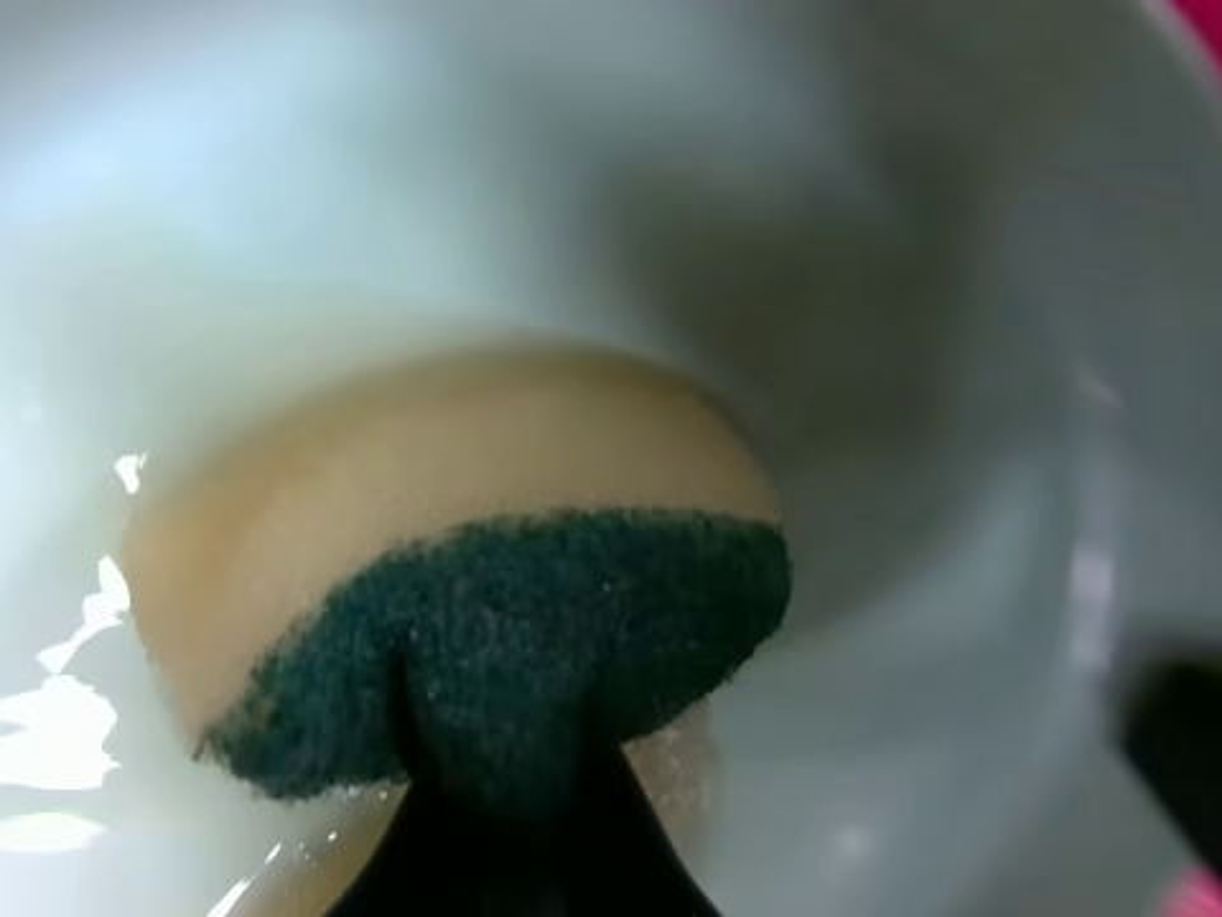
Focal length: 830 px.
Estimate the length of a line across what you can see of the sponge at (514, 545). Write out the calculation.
Physical span ~ 6.8 cm
Edge pixels: (215, 758), (711, 406)
Span in the image = sqrt((711 - 215)**2 + (758 - 406)**2) = 608 px
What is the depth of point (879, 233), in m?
0.087
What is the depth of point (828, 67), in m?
0.077
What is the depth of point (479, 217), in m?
0.077
